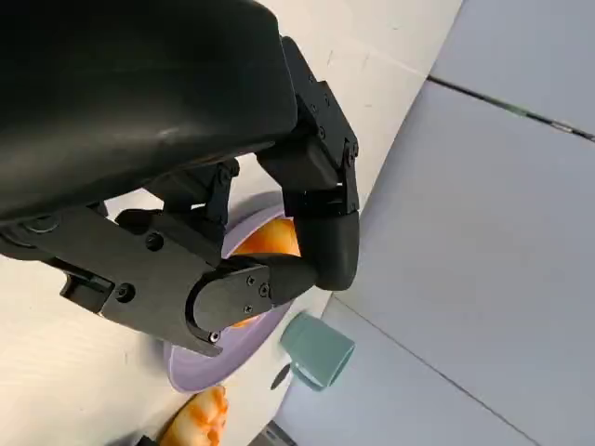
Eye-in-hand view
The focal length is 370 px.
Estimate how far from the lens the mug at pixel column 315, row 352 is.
51.5 cm
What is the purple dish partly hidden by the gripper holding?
The purple dish is holding an orange, bread-like item.
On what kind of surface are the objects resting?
A white tabletop
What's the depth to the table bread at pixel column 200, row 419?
37.6 cm
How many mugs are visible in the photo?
One mug
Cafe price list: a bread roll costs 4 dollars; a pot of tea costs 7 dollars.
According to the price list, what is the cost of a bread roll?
4 dollars
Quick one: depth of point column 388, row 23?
34.4 cm
